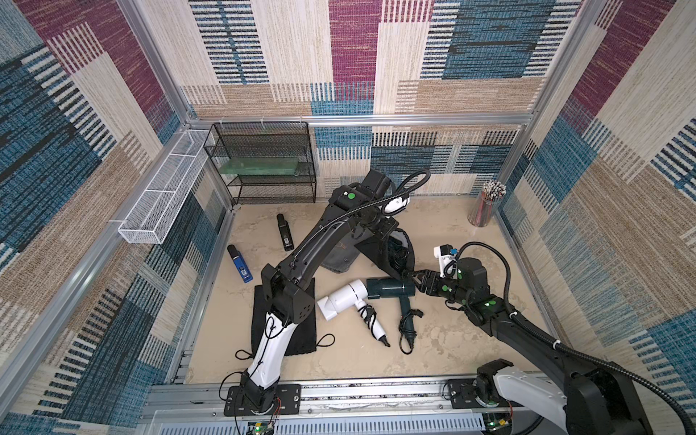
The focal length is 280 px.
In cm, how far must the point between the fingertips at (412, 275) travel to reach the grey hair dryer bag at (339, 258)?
29.8
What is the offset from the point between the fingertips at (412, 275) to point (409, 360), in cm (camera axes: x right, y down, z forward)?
-1.7, 24.6, -3.0
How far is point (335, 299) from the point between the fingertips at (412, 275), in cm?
25.6
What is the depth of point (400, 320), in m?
0.863
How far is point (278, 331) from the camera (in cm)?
58.4
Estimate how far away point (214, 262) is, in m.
1.077
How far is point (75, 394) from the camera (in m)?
0.562
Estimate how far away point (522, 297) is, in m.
0.946
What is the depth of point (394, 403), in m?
0.750
